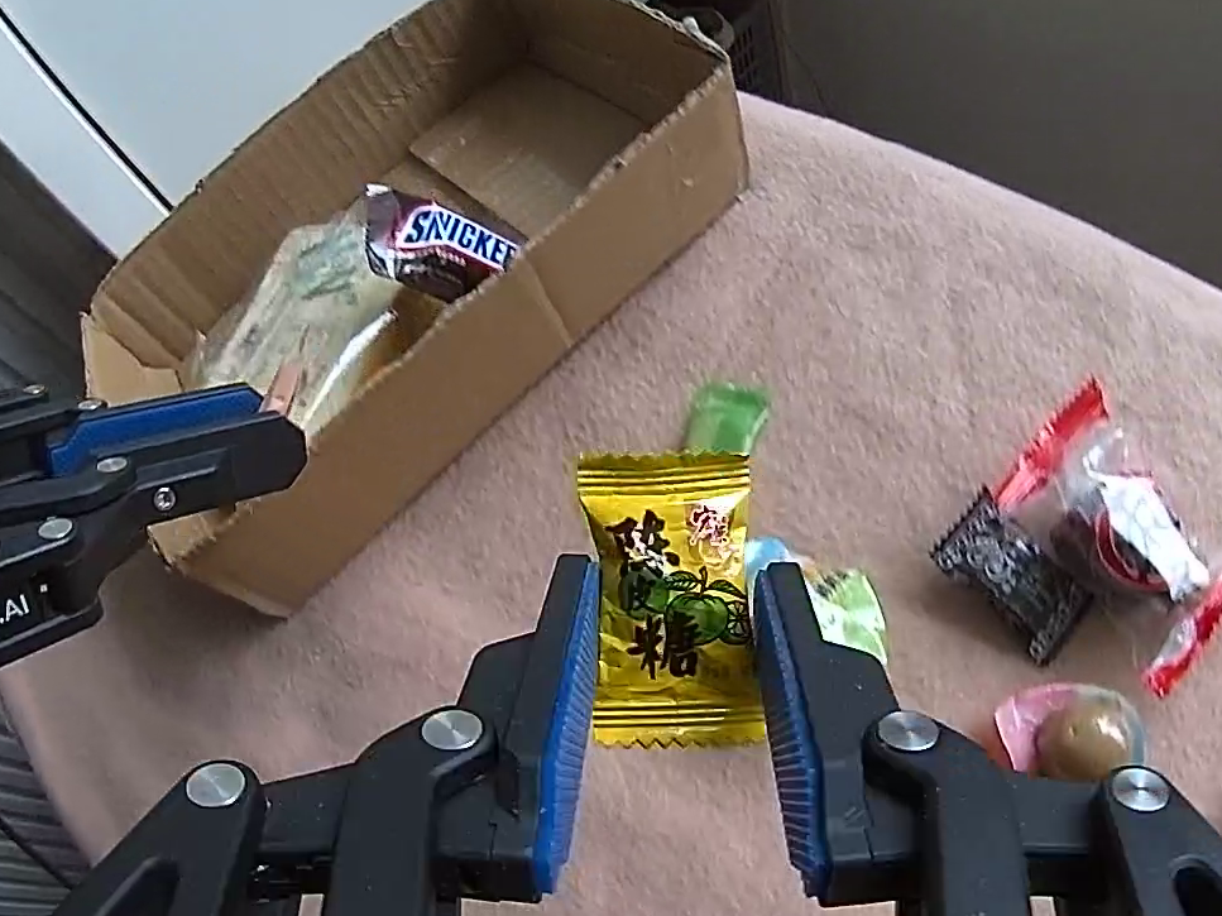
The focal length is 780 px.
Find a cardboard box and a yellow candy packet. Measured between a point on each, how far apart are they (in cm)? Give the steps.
Cardboard box: pixel (554, 109), depth: about 34.5 cm
Yellow candy packet: pixel (666, 519), depth: about 11.9 cm
Gap in the image plane: about 15.8 cm
Depth gap = 34.5 - 11.9 = 22.6 cm
Distance = sqrt(gap in the image plane^2 + depth gap^2) = sqrt(15.8^2 + 22.6^2) = 27.6 cm
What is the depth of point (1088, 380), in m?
0.234
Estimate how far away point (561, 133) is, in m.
0.335
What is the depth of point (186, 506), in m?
0.138
